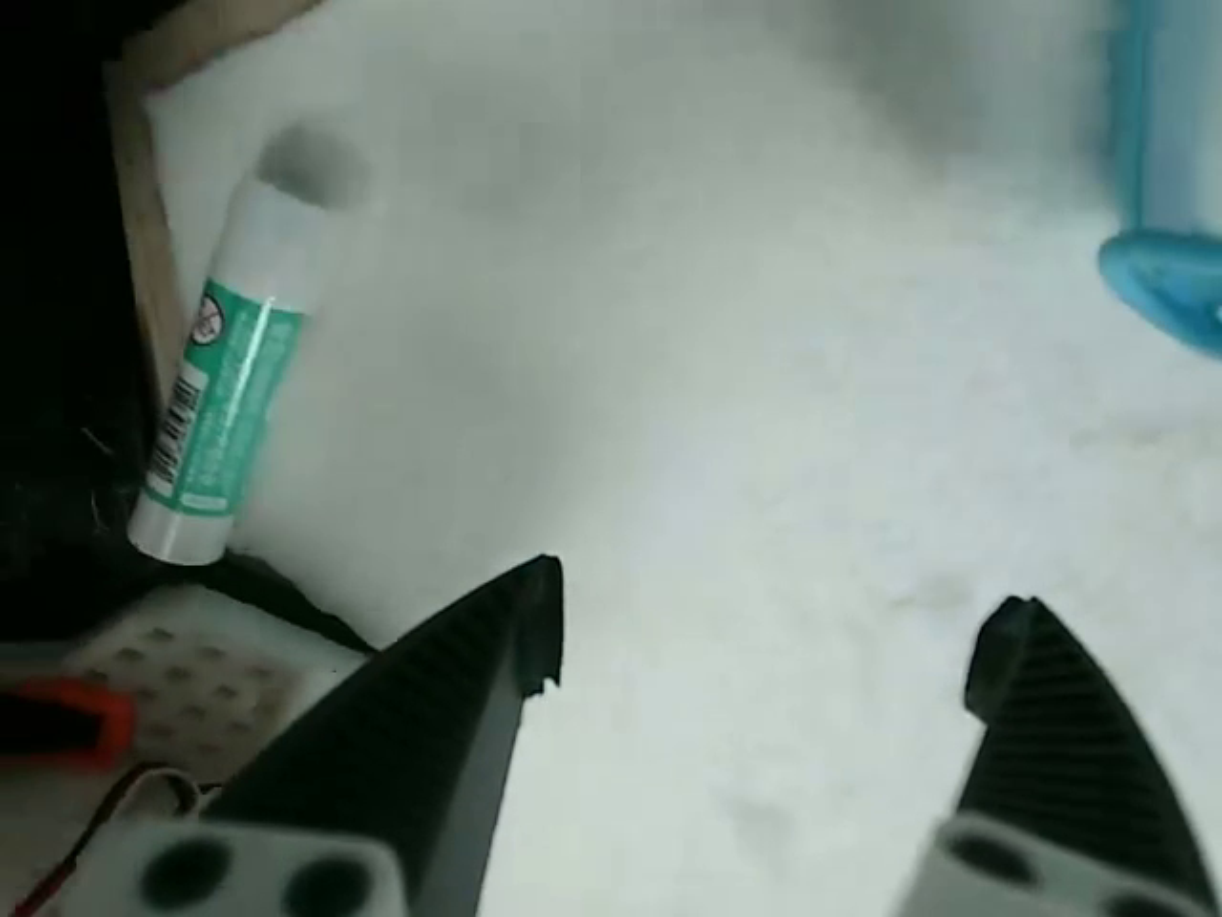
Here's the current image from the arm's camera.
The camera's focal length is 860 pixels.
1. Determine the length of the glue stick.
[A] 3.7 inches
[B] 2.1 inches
A
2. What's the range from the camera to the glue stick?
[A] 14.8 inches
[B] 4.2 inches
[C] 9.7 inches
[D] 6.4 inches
D
